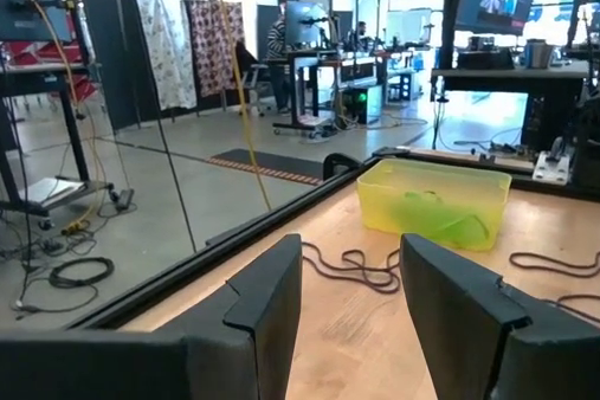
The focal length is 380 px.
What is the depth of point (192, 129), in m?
4.980
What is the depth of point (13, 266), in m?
2.054
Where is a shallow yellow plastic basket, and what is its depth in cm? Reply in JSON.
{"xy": [434, 200], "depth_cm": 46.7}
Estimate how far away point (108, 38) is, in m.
4.418
